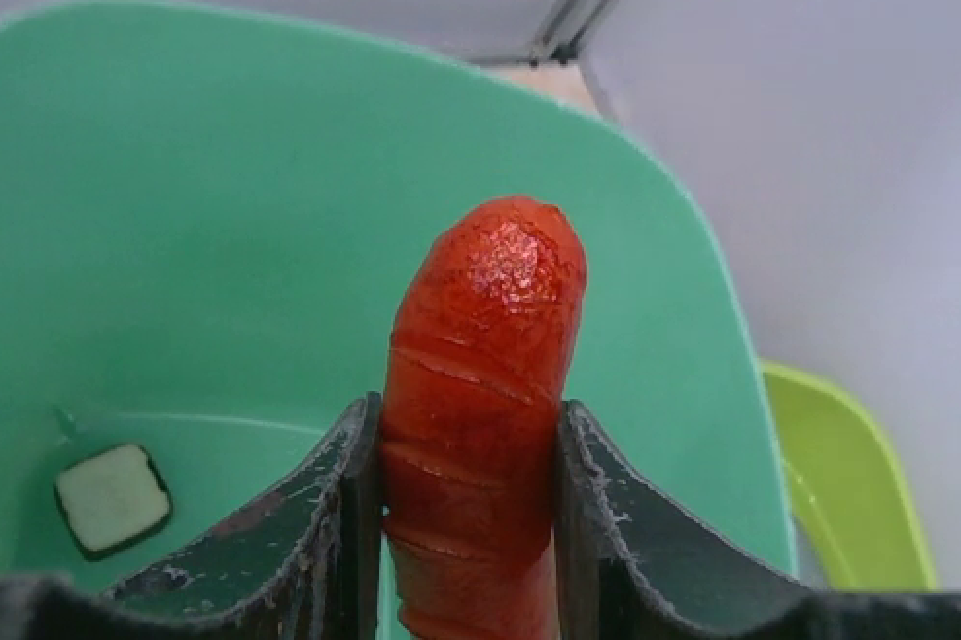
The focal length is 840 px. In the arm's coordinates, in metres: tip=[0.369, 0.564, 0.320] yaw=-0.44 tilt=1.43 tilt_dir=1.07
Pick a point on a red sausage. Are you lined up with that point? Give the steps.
Red sausage: at (487, 318)
Spot straight below the gripper: (474, 419)
Offset right in the picture ≈ -0.013 m
Offset up in the picture ≈ 0.002 m
Picture right, in the arm's axes = (cos(yaw), sin(yaw)) = (cos(-0.44), sin(-0.44)) = (0.905, -0.426)
Picture up, in the arm's axes = (-sin(yaw), cos(yaw)) = (0.426, 0.905)
Move = offset right × picture right + offset up × picture up = -0.013 × (0.905, -0.426) + 0.002 × (0.426, 0.905) = (-0.011, 0.007) m
New position = tip + move = (0.369, 0.564) + (-0.011, 0.007) = (0.358, 0.571) m
Length of the move = √((-0.011)² + 0.007²) = 0.013 m
Lined up (within 0.02 m)? 0.013 < 0.02, so yes
